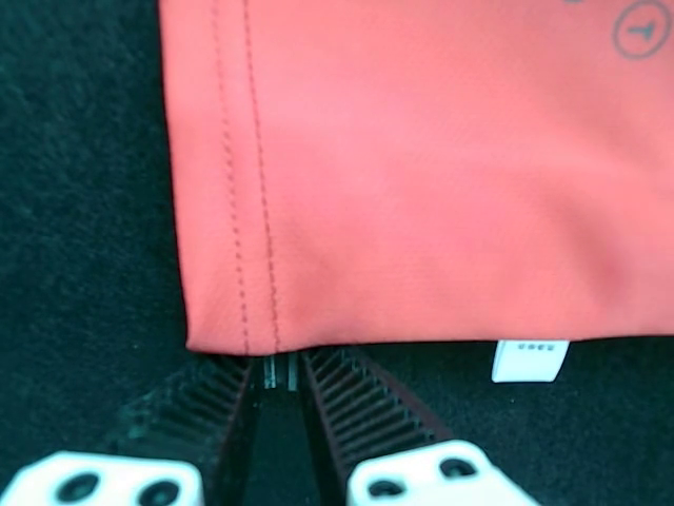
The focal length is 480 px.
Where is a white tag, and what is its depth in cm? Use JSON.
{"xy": [529, 359], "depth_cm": 11.8}
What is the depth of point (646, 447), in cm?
12.9
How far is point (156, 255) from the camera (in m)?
0.113
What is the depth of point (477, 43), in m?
0.106
